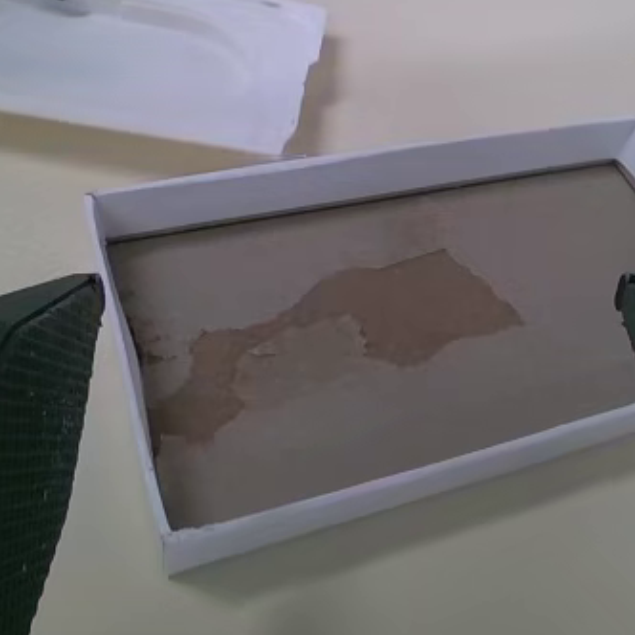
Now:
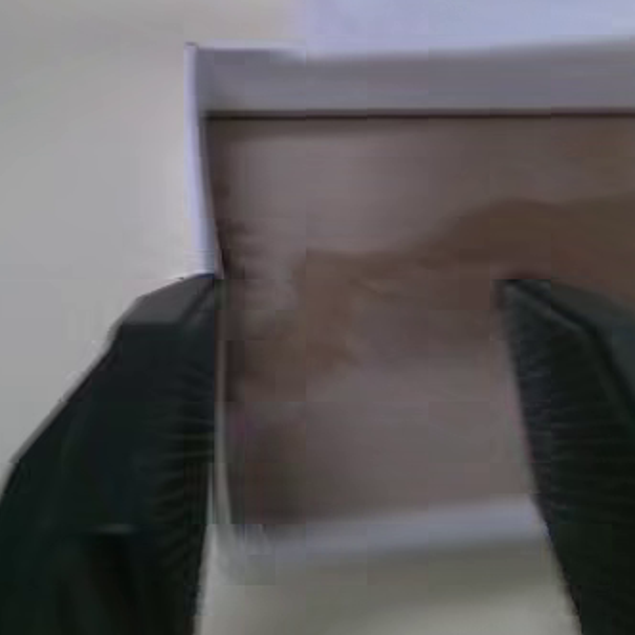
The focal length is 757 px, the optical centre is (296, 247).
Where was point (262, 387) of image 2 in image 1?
moved
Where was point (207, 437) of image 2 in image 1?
on the gripper
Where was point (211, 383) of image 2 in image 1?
on the gripper
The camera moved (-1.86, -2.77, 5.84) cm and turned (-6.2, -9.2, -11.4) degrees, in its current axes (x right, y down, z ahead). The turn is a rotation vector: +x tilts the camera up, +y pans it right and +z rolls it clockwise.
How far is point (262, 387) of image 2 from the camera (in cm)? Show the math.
In image 1: it moved, so can't triangulate
Depth by eye ≈ 13.1 cm
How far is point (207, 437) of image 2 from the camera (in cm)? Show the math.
In image 1: it moves with the camera, so can't triangulate
Depth by eye ≈ 8.3 cm
